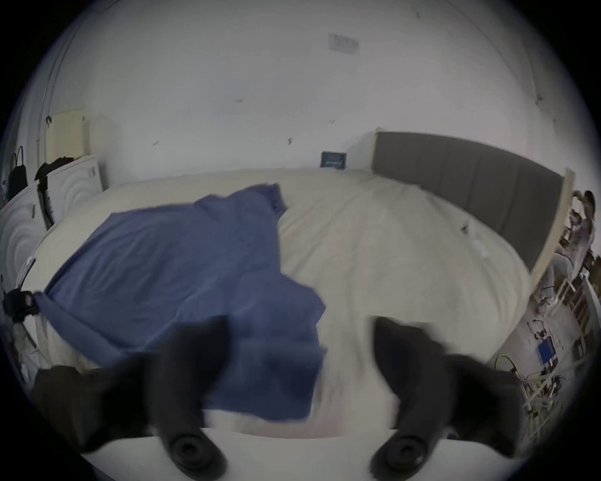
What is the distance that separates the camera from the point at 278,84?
0.83m

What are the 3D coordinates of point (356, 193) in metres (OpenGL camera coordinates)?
(0.189, 0.158, -0.567)

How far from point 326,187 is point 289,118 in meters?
0.72

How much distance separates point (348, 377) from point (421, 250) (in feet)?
0.97

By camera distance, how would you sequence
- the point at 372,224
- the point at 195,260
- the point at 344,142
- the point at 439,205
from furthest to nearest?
1. the point at 344,142
2. the point at 439,205
3. the point at 372,224
4. the point at 195,260

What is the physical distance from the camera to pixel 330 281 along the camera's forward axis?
0.25 m

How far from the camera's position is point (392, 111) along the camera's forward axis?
0.97 m

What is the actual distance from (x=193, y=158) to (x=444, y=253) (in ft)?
4.58

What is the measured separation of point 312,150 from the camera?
3.619 ft

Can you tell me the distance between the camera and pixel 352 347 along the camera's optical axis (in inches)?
6.47

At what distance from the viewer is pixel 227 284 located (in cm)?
21.3

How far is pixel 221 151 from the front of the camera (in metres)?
1.02

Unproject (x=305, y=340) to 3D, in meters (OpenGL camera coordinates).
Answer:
(0.005, -0.103, -0.166)

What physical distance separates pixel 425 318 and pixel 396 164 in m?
0.93

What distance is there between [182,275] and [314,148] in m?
1.14

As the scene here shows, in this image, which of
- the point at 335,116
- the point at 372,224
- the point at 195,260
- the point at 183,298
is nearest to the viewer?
the point at 183,298

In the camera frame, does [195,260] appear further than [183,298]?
Yes

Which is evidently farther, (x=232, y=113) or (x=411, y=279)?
(x=232, y=113)

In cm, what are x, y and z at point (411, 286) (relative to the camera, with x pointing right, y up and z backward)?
(17.4, -7.1, -24.0)

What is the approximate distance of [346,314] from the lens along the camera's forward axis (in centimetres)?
20.1

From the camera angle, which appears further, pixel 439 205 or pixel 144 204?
pixel 439 205

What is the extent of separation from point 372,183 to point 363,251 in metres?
0.55

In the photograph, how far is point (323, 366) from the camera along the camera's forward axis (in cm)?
14.8
